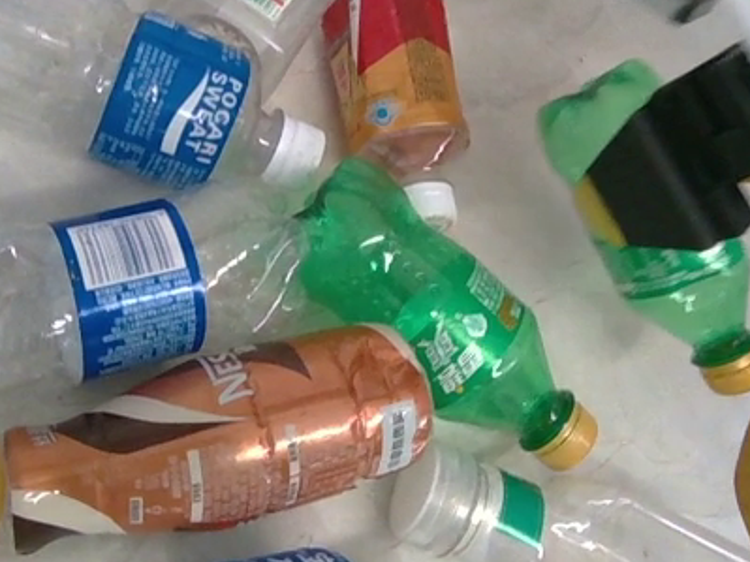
**Question:** If the held green bottle at [690, 292] shifted slightly right in the frame, would the horizontal distance between the held green bottle at [690, 292] and the brown bottle at [222, 438] shrink?
**Answer:** No.

**Question:** If the picture were mirrored top-to-bottom, would the held green bottle at [690, 292] then sit nearer the top edge than the brown bottle at [222, 438]?
**Answer:** No.

**Question:** Were the brown bottle at [222, 438] swapped with the held green bottle at [690, 292], would the brown bottle at [222, 438] move toward the right side of the frame?
**Answer:** Yes.

